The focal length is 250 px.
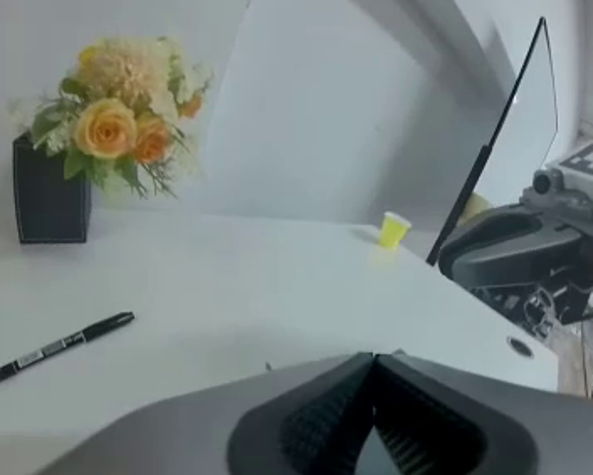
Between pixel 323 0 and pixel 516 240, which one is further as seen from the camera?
pixel 323 0

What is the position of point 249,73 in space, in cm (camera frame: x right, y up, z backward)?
(-12.5, 37.3, -53.9)

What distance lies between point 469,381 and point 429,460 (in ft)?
0.112

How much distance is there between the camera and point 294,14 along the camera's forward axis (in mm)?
494

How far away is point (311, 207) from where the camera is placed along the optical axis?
2.766ft

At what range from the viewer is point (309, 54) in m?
0.567

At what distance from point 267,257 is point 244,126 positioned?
1.197 feet

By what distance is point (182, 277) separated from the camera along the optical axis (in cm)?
31.8

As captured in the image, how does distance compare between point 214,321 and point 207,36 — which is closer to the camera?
point 214,321

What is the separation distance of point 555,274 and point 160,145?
13.51 inches

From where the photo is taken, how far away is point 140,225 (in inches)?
15.15

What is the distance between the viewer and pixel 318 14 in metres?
0.511

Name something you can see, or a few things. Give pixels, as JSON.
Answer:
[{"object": "flowers", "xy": [113, 131]}, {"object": "black vase", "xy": [51, 195]}, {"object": "pen", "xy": [59, 349]}]

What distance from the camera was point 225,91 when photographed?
539 mm

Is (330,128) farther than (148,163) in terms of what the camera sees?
Yes

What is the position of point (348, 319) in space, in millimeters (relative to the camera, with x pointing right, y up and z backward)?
(66, -111, -326)

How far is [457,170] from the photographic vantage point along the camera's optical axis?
1183 millimetres

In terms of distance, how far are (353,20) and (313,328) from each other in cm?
74.8
